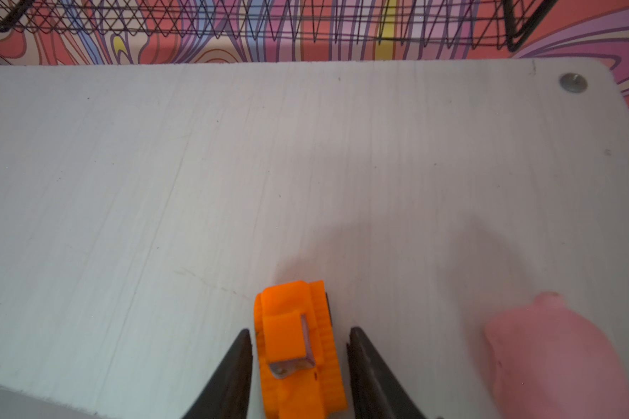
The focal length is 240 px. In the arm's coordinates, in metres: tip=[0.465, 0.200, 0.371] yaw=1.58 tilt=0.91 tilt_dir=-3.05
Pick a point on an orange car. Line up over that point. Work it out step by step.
Orange car: pixel (298, 347)
Where the gripper would land: (299, 341)
Offset right in the picture ≈ 0.002 m
Offset up in the picture ≈ 0.000 m
Picture right, in the arm's axes = (cos(yaw), sin(yaw)) = (cos(1.58), sin(1.58)) = (-0.009, 1.000)
Picture up, in the arm's axes = (-sin(yaw), cos(yaw)) = (-1.000, -0.009)
Move = offset right × picture right + offset up × picture up = 0.002 × (-0.009, 1.000) + 0.000 × (-1.000, -0.009) = (0.000, 0.002) m
Goal = tip + move = (0.465, 0.200) + (0.000, 0.002) = (0.465, 0.202) m
Length of the move = √(0.000² + 0.002²) = 0.002 m
Already lined up (within 0.02 m)? 0.002 < 0.02, so yes
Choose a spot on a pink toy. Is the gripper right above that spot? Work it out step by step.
Pink toy: pixel (559, 355)
Where the gripper would land: (299, 341)
Offset right in the picture ≈ 0.078 m
Offset up in the picture ≈ -0.001 m
Picture right, in the arm's axes = (cos(yaw), sin(yaw)) = (cos(1.58), sin(1.58)) = (-0.009, 1.000)
Picture up, in the arm's axes = (-sin(yaw), cos(yaw)) = (-1.000, -0.009)
Move = offset right × picture right + offset up × picture up = 0.078 × (-0.009, 1.000) + (-0.001) × (-1.000, -0.009) = (0.000, 0.078) m
Goal = tip + move = (0.465, 0.200) + (0.000, 0.078) = (0.465, 0.278) m
Length of the move = √(0.000² + 0.078²) = 0.078 m
Lined up (within 0.02 m)? 0.078 ≥ 0.02, so no
